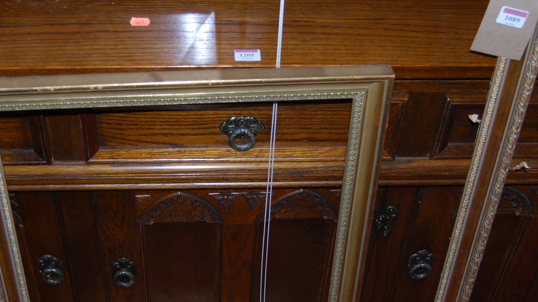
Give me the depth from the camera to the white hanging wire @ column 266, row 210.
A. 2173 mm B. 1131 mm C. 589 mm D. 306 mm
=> B.
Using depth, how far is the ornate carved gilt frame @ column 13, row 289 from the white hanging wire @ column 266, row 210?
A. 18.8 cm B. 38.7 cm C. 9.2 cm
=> B.
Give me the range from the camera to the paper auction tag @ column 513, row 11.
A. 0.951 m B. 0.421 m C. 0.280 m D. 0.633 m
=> A.
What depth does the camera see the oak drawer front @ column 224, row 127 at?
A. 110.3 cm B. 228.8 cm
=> A.
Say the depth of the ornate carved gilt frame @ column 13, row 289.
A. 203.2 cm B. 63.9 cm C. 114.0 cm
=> C.
